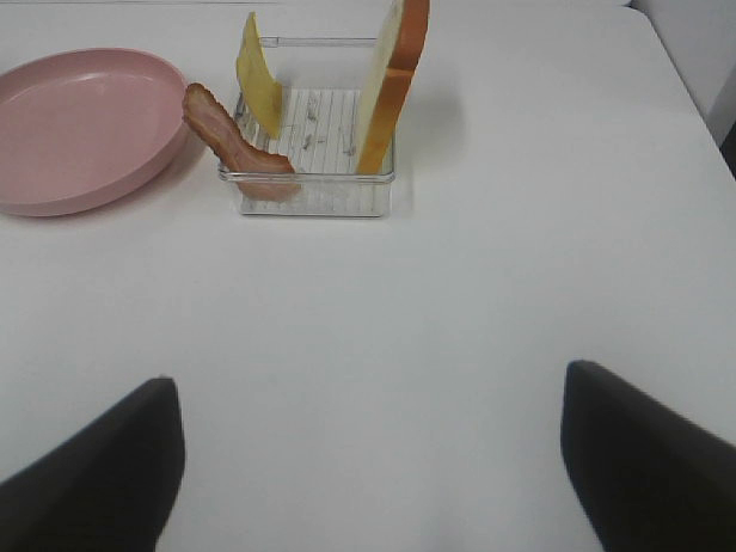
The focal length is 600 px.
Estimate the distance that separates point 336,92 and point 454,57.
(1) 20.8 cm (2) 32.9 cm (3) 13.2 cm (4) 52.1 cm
3
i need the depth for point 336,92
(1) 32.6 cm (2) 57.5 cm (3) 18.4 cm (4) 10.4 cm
2
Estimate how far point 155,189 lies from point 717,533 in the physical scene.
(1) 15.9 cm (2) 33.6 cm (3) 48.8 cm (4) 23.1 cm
3
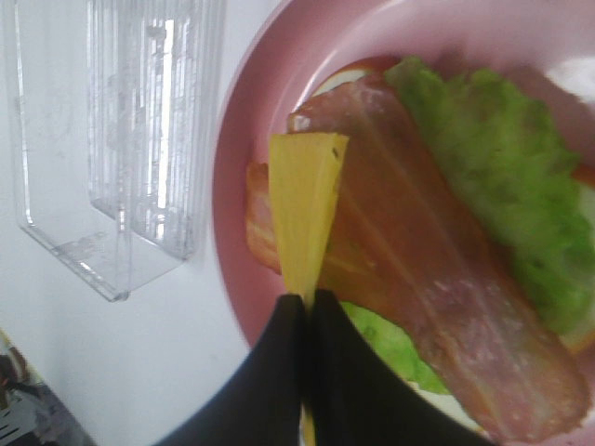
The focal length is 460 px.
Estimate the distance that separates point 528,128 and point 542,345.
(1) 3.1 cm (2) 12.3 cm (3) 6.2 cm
3
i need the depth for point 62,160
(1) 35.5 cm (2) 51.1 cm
1
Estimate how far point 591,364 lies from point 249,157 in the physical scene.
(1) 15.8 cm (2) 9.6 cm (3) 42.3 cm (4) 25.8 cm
1
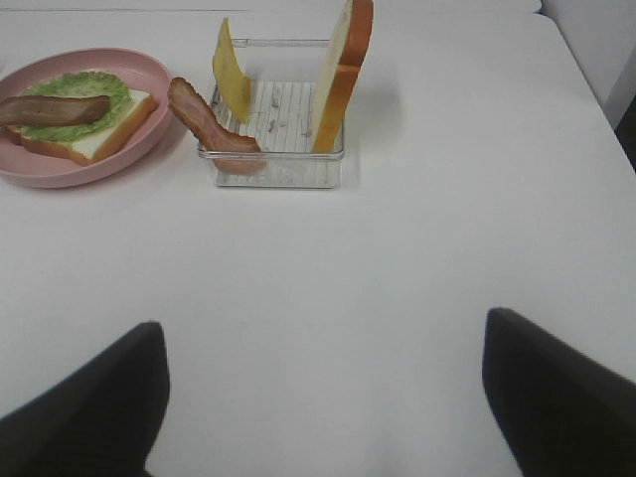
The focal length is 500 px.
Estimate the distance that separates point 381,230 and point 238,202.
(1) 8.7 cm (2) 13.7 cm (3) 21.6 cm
2
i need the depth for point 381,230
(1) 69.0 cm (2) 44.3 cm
2
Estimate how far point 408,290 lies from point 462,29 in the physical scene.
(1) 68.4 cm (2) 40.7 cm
2
